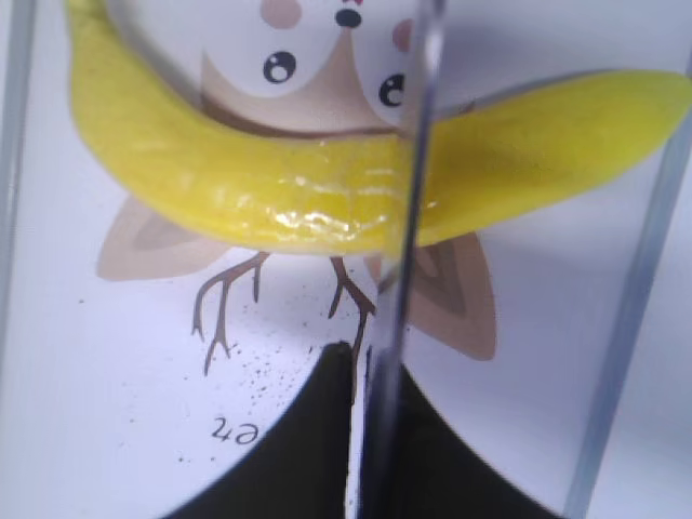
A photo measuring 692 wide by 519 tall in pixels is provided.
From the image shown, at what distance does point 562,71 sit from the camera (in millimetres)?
168

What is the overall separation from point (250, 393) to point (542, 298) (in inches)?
4.22

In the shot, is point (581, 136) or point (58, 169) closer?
point (581, 136)

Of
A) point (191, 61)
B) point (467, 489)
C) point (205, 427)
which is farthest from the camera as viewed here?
point (205, 427)

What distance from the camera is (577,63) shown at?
0.168 m

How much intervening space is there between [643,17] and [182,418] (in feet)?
0.670

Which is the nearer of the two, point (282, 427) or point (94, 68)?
point (282, 427)

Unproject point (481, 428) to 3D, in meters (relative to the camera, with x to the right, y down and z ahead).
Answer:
(0.046, 0.065, 0.187)

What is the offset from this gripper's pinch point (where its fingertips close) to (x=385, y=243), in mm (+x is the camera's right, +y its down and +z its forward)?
(8, -32, 34)

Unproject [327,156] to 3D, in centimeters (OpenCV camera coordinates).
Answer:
(-0.6, -2.4, 14.8)

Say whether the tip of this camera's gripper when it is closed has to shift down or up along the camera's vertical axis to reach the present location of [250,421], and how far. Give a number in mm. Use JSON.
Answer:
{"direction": "down", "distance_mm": 32}

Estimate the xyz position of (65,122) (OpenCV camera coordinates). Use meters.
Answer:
(-0.096, -0.041, 0.180)

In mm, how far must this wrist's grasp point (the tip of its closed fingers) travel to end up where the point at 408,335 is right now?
66

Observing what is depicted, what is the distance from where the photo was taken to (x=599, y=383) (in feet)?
0.599

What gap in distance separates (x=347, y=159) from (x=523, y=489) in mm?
134

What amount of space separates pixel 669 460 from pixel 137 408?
0.631 ft

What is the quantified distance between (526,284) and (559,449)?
0.060m

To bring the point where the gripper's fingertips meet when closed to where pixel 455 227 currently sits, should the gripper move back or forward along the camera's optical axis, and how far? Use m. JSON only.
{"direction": "forward", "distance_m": 0.030}

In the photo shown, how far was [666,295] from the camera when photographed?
0.182 meters

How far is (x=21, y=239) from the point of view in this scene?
0.618 ft

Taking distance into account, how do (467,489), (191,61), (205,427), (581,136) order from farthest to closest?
(205,427) → (191,61) → (581,136) → (467,489)

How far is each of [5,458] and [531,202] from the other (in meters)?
0.211

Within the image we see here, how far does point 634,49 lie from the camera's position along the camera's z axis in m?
0.166

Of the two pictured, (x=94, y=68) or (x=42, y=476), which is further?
(x=42, y=476)

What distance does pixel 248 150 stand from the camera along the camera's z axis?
5.90 inches

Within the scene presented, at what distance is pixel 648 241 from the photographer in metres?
0.175

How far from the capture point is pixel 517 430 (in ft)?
0.613
